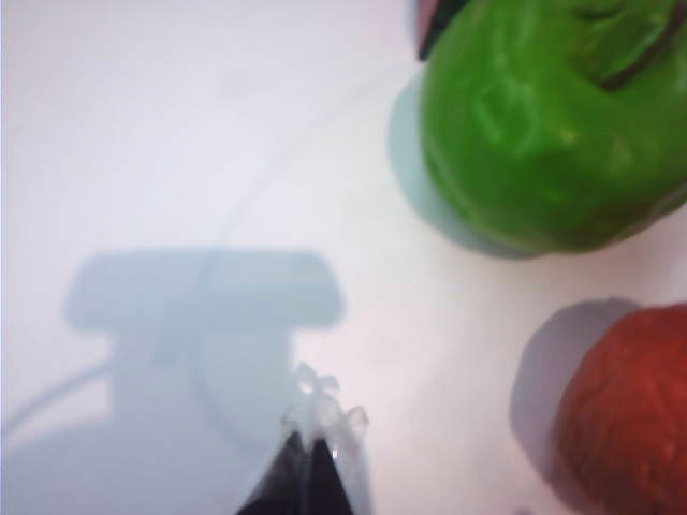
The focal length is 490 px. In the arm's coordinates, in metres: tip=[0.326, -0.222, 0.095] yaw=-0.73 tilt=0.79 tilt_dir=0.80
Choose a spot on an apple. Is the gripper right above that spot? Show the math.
Apple: at (553, 123)
Spot straight below the gripper: (312, 433)
Error right in the picture ≈ 0.051 m
Error up in the picture ≈ 0.069 m
Picture right, in the arm's axes = (cos(yaw), sin(yaw)) = (cos(-0.73), sin(-0.73)) = (0.745, -0.667)
Picture up, in the arm's axes = (-sin(yaw), cos(yaw)) = (0.667, 0.745)
Move = error right * picture right + error up * picture up = 0.051 * (0.745, -0.667) + 0.069 * (0.667, 0.745) = (0.084, 0.017) m
Goal = tip + move = (0.326, -0.222) + (0.084, 0.017) = (0.410, -0.205) m
Distance to move = sqrt(0.084^2 + 0.017^2) = 0.086 m
Lined up (within 0.02 m)? 0.086 >= 0.02, so no
